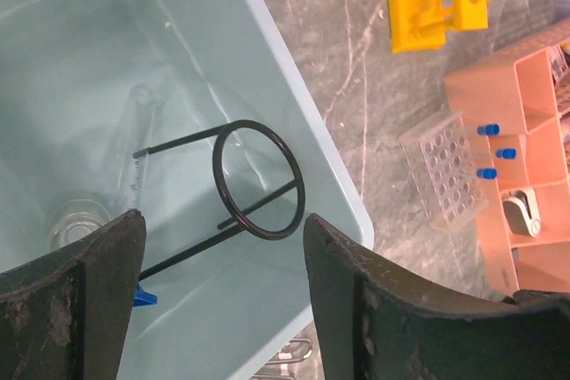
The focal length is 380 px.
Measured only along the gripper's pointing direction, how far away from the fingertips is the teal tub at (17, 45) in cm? 18.1
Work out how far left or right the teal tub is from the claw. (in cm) left 16.9
